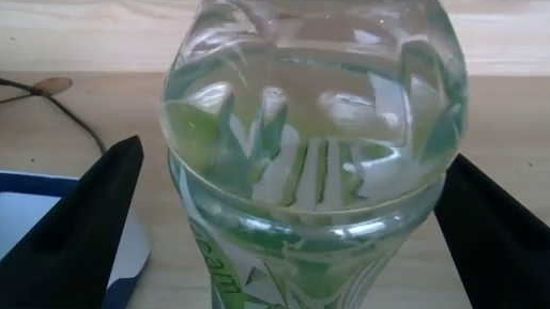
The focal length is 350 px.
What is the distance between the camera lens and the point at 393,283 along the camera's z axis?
9.19 inches

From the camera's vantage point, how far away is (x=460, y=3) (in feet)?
1.344

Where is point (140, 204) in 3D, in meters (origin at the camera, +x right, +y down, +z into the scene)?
(-0.110, 0.041, 0.280)

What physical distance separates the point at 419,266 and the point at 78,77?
0.445 metres

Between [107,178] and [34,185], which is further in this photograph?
[34,185]

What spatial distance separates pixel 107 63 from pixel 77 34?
0.047 meters

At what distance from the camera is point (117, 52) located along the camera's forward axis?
0.438 metres

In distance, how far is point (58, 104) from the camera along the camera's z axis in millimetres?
387

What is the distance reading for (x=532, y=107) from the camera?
39.7 centimetres

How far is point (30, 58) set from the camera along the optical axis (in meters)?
0.443

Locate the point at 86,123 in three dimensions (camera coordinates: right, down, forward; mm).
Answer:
(-204, -34, 366)

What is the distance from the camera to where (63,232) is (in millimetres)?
77

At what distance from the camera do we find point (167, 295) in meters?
0.221

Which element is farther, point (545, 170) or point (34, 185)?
point (545, 170)

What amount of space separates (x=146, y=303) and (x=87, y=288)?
0.156m

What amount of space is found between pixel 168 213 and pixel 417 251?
188 mm

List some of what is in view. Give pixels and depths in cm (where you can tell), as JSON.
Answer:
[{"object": "scanner", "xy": [10, 234], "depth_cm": 17.4}, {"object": "bottle", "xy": [315, 128]}]
